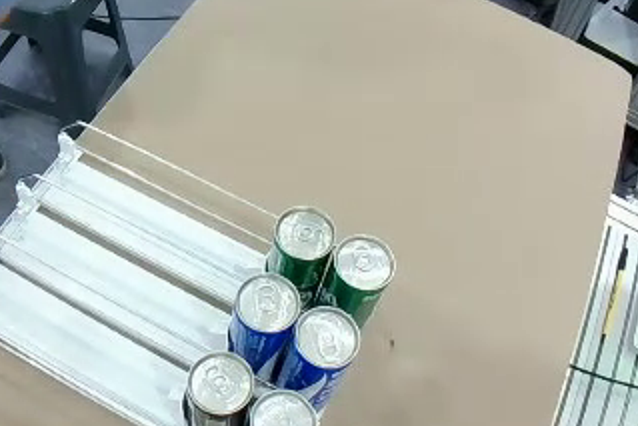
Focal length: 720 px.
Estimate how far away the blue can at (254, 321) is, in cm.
55.2
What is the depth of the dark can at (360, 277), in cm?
59.6
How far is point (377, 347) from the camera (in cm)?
70.1
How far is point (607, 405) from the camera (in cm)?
82.6
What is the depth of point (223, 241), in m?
0.741
